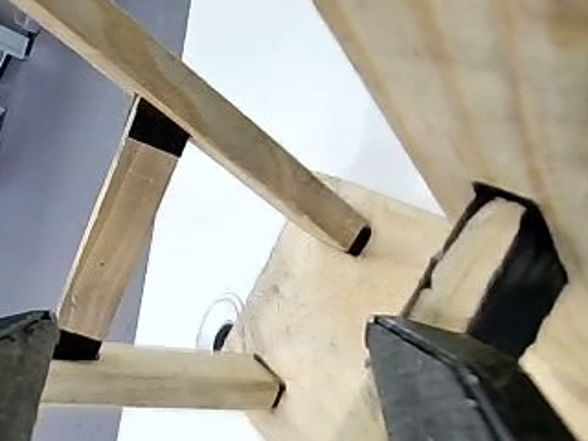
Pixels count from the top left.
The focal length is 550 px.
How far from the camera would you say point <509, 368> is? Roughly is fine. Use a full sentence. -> Seen from the camera, point <509, 368> lies at a depth of 7 centimetres.
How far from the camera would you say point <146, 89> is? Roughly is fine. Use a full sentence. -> Seen from the camera, point <146, 89> lies at a depth of 19 centimetres.
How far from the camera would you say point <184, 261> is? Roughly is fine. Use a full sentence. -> Seen from the camera, point <184, 261> lies at a depth of 47 centimetres.
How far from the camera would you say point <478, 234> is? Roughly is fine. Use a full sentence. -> Seen from the camera, point <478, 234> lies at a depth of 10 centimetres.
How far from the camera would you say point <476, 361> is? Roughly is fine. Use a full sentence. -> Seen from the camera, point <476, 361> lies at a depth of 7 centimetres.
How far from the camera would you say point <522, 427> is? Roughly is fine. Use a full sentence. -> Seen from the camera, point <522, 427> lies at a depth of 6 centimetres.
